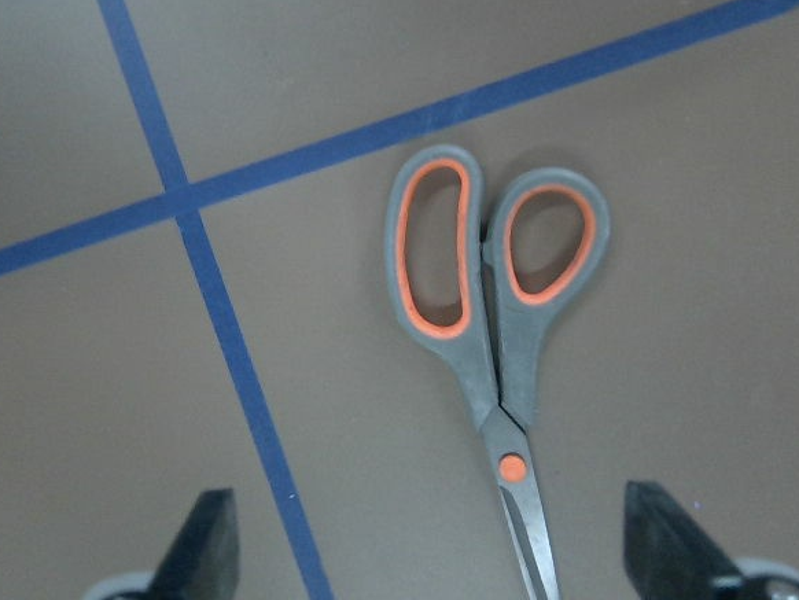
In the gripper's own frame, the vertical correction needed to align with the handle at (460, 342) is 0.025 m up.
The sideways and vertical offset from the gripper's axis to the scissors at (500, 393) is 0.032 m right and 0.005 m up.
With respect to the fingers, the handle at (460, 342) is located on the right.
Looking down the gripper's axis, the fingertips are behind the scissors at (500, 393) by 0.076 m.
